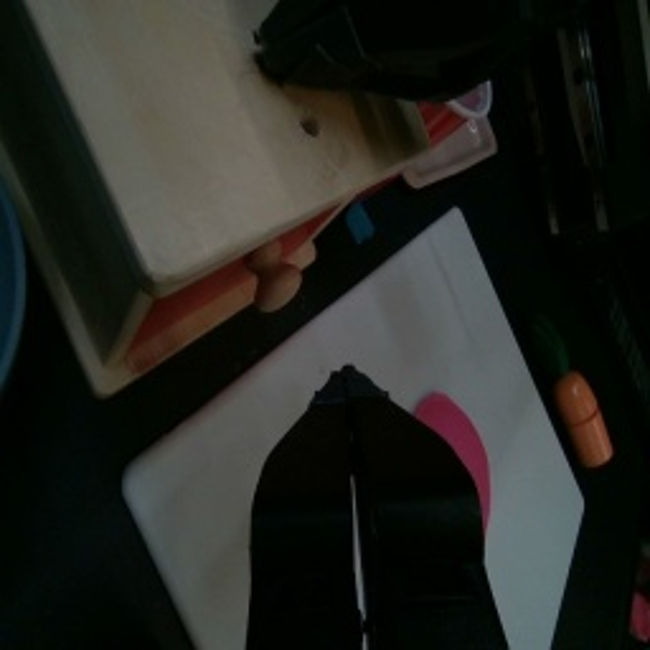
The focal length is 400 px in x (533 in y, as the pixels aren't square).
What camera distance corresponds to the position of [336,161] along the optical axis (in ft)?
0.476

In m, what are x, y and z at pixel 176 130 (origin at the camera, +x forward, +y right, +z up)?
(0.107, -0.041, 0.041)

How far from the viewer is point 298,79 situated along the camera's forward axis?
0.433 ft

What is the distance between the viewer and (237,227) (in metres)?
0.114

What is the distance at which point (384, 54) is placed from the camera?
121 millimetres

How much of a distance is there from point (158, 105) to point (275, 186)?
37mm

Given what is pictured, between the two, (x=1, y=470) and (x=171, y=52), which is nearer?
(x=171, y=52)

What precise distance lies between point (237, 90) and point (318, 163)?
1.27 inches

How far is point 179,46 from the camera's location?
0.112m

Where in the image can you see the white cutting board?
(204, 521)

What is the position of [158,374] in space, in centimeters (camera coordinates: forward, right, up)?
(19.9, -8.5, -1.7)

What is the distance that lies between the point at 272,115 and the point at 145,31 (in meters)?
0.040

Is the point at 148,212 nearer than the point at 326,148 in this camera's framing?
Yes

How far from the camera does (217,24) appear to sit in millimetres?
122

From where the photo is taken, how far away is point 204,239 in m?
0.107

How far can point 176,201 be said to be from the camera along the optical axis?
0.342ft

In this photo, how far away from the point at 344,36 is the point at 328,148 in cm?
3.1
